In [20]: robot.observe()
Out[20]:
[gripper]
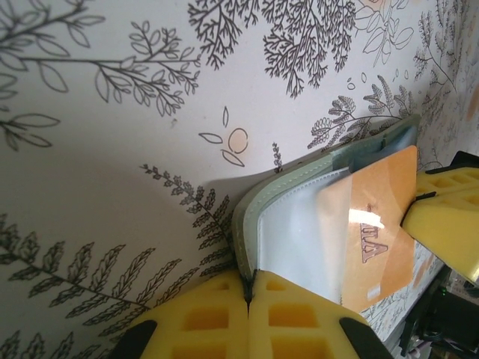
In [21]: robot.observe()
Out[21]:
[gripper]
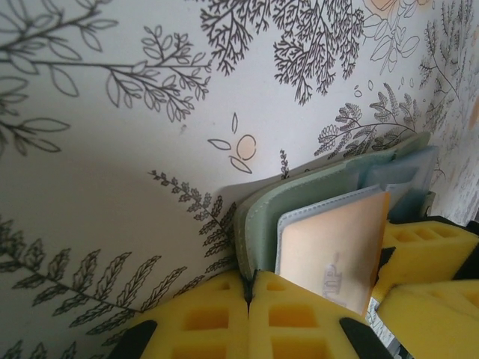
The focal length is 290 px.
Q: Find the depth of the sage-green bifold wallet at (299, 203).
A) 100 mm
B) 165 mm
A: A)
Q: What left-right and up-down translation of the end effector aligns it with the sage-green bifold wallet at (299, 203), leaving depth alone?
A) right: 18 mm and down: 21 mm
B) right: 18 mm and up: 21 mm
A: B)
